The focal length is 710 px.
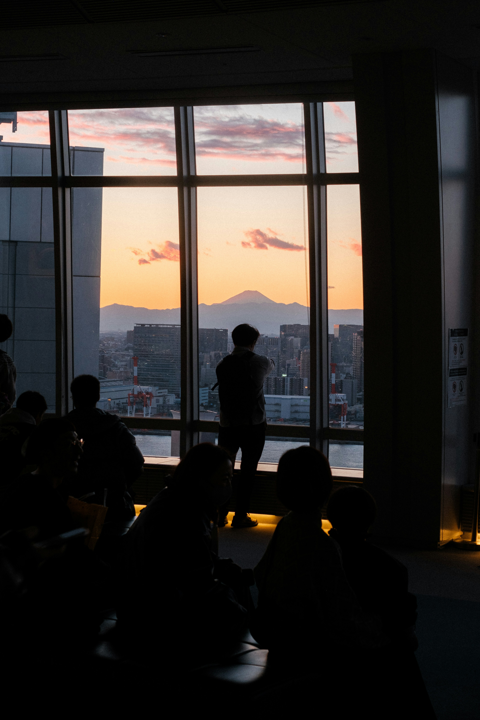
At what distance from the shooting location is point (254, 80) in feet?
21.8

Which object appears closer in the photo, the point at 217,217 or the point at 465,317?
the point at 465,317

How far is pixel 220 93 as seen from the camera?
686 centimetres

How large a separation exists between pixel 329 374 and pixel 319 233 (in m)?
1.44

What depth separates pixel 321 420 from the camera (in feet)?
23.9

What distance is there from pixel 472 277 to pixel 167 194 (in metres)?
3.27

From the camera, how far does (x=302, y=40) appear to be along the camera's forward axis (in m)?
5.52

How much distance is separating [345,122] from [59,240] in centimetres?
331

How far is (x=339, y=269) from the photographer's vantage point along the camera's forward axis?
7184mm

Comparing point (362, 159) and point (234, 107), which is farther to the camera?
point (234, 107)

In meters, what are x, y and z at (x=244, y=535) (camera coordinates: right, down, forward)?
(0.04, 1.61, 6.50)

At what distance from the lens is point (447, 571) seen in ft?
17.9

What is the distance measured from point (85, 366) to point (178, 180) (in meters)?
2.35

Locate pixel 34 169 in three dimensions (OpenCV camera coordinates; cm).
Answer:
(-229, -213, 790)

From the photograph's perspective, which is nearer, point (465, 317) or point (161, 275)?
point (465, 317)

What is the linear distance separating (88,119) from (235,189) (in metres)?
1.82

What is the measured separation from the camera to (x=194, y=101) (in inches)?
278

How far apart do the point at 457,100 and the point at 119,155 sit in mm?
3549

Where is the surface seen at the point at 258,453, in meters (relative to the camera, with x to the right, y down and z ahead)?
(0.18, 0.90, 6.79)

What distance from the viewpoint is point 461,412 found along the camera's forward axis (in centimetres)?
627

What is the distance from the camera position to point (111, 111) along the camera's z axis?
301 inches
